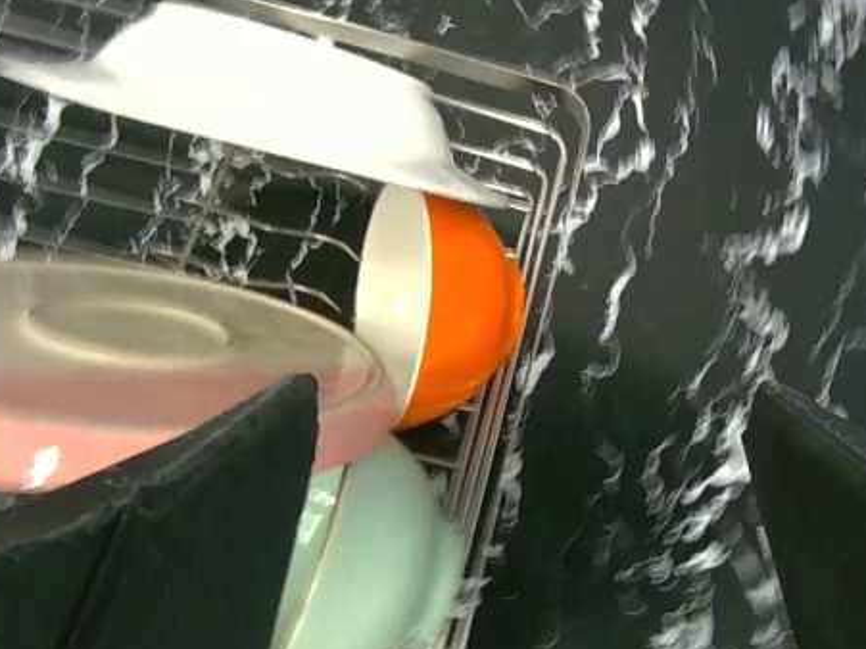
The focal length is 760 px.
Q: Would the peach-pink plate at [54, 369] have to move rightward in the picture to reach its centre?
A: yes
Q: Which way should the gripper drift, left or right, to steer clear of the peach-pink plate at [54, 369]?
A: right
